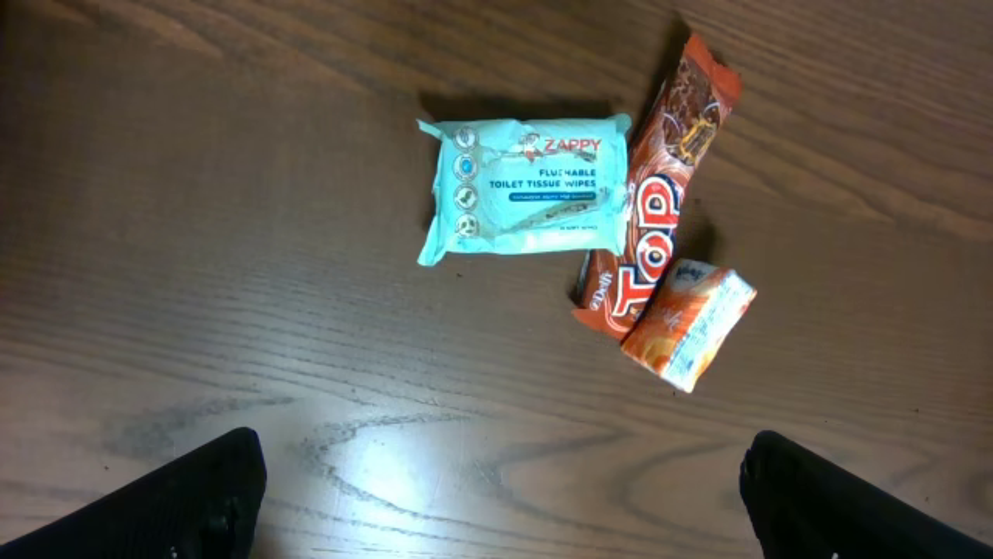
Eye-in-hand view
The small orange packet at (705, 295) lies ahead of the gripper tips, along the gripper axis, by 18 centimetres.
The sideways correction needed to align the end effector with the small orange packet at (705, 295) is 12 centimetres to the right.
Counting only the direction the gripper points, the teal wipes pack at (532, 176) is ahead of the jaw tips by 20 centimetres.
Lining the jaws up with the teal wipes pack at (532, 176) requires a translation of 2 centimetres to the right and 0 centimetres up.
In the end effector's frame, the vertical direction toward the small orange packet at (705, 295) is down.
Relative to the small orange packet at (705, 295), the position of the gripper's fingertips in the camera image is lower.
